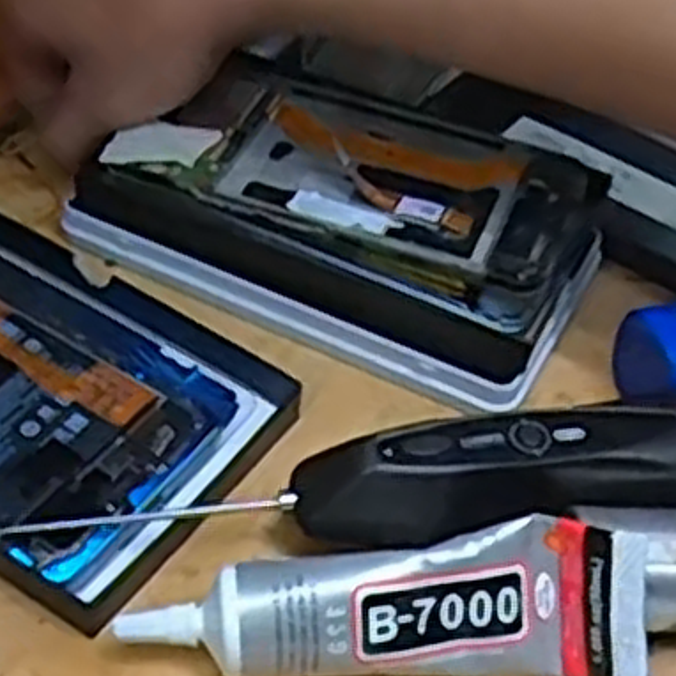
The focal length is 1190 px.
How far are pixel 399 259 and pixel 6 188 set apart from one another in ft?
0.533

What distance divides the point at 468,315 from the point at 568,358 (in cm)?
4.9

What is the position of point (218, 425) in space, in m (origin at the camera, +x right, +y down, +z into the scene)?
(-0.037, 0.027, 0.369)

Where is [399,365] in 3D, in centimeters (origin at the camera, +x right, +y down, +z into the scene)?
(2.0, 0.9, 39.5)

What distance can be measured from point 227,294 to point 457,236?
0.083m

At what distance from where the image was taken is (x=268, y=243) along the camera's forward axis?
16.03 inches

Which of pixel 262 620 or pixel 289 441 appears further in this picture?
pixel 289 441

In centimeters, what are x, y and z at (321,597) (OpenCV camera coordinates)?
(-0.4, 6.7, 30.6)

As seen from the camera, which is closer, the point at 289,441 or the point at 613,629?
the point at 613,629

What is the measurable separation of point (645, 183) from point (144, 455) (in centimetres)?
24.0

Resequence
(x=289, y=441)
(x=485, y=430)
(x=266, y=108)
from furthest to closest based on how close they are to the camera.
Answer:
1. (x=266, y=108)
2. (x=289, y=441)
3. (x=485, y=430)

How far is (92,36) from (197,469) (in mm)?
153

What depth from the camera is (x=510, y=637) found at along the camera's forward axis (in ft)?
1.052

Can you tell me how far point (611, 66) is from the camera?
34.7cm

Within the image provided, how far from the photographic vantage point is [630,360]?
393mm

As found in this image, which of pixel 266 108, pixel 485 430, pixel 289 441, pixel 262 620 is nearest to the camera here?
pixel 262 620

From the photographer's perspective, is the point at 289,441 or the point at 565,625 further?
the point at 289,441

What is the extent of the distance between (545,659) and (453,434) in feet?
0.216

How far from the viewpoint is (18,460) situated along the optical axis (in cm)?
34.9

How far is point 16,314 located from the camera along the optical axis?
38.9cm

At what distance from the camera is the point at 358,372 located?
0.403 metres

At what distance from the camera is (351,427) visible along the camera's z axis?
38.8cm

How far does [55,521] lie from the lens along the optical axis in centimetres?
33.3
